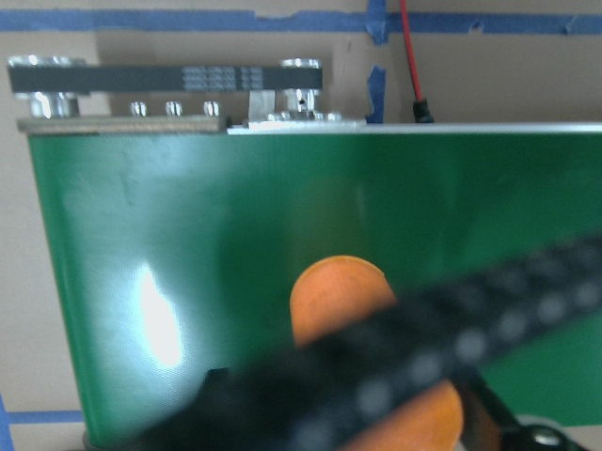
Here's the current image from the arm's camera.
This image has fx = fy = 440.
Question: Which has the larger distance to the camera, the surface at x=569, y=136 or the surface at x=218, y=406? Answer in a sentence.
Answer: Of the surface at x=569, y=136 and the surface at x=218, y=406, the more distant from the viewpoint is the surface at x=569, y=136.

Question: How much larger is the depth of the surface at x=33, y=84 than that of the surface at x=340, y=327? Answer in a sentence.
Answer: The distance from the camera to the surface at x=33, y=84 minus the distance to the surface at x=340, y=327 comes out to 0.035 m.

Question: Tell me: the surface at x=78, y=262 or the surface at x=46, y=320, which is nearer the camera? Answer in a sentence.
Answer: Of the surface at x=78, y=262 and the surface at x=46, y=320, the camera is closer to the surface at x=78, y=262.

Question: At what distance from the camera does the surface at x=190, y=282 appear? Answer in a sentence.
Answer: In this image, the depth of the surface at x=190, y=282 is roughly 0.187 m.

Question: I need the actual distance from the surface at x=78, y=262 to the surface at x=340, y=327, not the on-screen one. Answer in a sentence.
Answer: The straight-line distance between the surface at x=78, y=262 and the surface at x=340, y=327 is 0.118 m.

